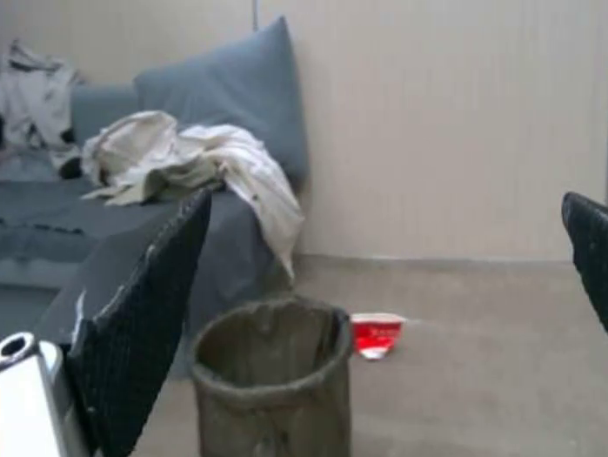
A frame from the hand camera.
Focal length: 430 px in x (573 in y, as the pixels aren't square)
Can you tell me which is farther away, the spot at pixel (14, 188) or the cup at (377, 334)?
The spot at pixel (14, 188)

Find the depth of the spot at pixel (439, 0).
~1.44 metres

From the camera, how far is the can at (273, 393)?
~0.54 metres

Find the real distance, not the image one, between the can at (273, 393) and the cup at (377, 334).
~0.60 metres

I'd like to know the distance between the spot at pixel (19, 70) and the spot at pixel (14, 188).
~0.46 metres

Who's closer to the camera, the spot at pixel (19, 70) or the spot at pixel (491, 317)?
The spot at pixel (491, 317)

